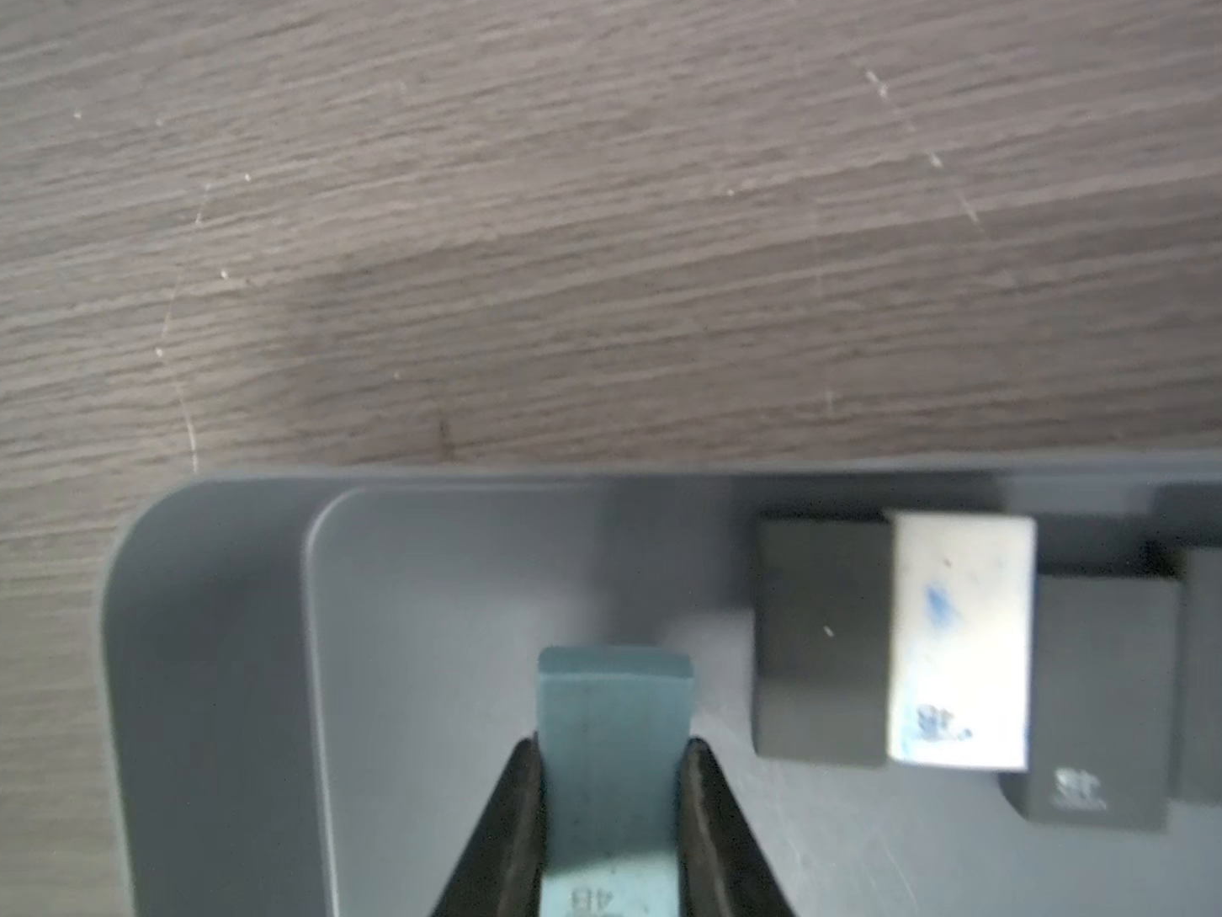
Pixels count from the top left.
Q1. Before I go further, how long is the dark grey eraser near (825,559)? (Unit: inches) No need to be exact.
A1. 2

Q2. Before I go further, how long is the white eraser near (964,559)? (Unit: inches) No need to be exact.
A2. 2

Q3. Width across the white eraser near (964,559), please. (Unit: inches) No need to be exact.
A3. 1

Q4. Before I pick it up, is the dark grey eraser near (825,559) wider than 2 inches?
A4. No.

